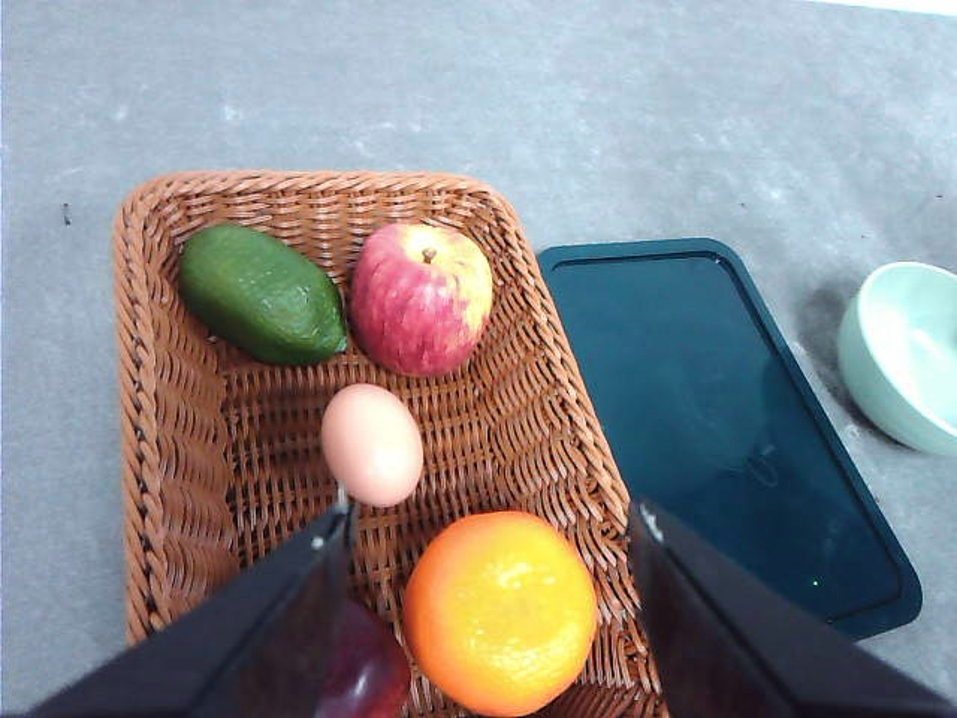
Sliding the camera sideways to centre the basket at (225, 467), which way should it move, right or left?
Left.
Between saying the basket at (225, 467) is on the photo's right and saying it is on the photo's left, which is the mistake, the first or the second?
The first.
With image rows numbered from the top starting at zero, is the row number of the orange at (500, 612) smaller than that of the red apple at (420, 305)?
No.
With y measured upward from the image's bottom edge, which of the orange at (500, 612) or the red apple comes first when sorting by y descending?
The red apple.
